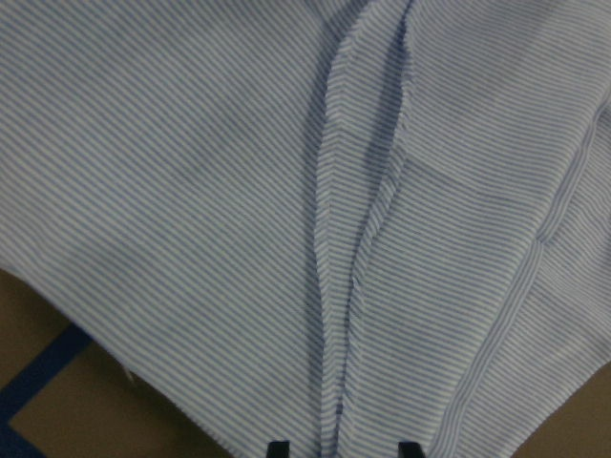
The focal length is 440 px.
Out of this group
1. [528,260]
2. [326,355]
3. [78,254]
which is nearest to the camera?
[78,254]

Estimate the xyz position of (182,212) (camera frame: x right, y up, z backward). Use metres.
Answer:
(-0.047, 0.006, -0.166)

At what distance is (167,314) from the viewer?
16.0 cm

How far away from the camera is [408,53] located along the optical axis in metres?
0.19

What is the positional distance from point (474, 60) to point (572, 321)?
0.449 ft

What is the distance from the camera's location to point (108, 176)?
15.7cm

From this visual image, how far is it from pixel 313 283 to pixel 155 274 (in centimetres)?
6.2

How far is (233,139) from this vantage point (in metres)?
0.18

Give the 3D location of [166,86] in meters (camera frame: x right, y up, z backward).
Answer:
(-0.053, 0.053, -0.166)

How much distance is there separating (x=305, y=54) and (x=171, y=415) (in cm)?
15.6

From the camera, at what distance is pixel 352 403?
0.18 m

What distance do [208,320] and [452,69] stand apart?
0.15 m

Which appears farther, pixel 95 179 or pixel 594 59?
pixel 594 59

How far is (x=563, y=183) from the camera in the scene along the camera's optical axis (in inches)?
8.65

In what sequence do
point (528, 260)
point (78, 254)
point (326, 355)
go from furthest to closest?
point (528, 260) > point (326, 355) > point (78, 254)

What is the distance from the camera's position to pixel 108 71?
16.0cm

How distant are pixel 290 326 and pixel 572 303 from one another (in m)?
0.15

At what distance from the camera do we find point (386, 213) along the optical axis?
0.19 m

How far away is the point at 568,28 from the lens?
215 millimetres

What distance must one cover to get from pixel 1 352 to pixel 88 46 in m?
0.12

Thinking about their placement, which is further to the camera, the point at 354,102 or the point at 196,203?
the point at 354,102

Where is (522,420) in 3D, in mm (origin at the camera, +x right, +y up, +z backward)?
(102, -91, -208)

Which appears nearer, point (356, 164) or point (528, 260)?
point (356, 164)
